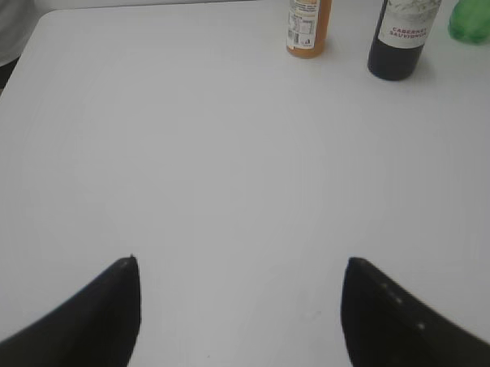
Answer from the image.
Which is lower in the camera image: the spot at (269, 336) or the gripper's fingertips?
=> the spot at (269, 336)
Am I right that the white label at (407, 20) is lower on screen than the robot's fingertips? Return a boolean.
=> false
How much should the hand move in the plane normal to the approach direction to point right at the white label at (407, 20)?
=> right 17.5 cm, then up 8.1 cm
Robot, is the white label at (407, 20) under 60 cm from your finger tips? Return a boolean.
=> true
